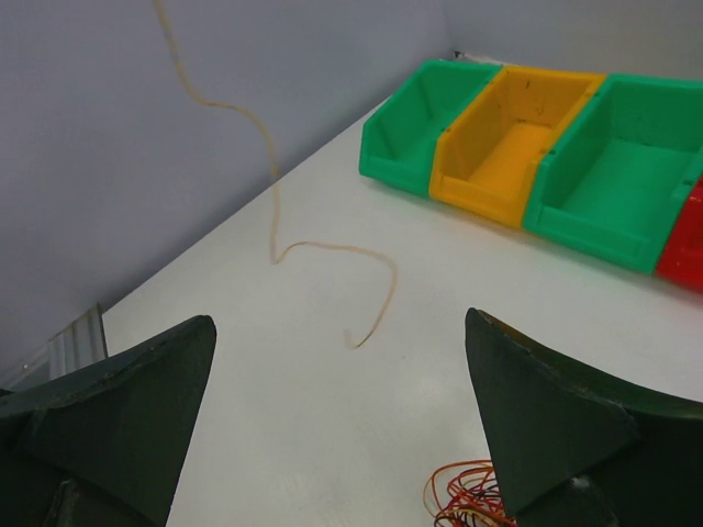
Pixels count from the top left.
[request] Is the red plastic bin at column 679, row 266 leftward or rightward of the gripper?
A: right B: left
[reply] A
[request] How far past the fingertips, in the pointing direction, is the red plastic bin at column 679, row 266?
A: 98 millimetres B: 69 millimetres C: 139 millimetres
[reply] C
